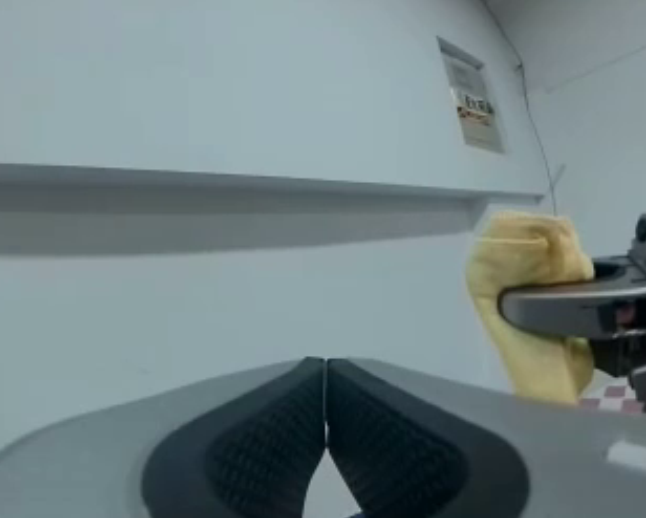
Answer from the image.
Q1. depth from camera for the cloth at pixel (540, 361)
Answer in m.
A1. 0.191

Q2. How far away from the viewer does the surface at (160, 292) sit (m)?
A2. 0.663

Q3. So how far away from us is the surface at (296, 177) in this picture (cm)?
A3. 70.1

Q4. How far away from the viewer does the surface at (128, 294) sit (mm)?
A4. 627

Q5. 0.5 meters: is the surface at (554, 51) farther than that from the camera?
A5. yes

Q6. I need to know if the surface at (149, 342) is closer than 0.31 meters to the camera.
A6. no

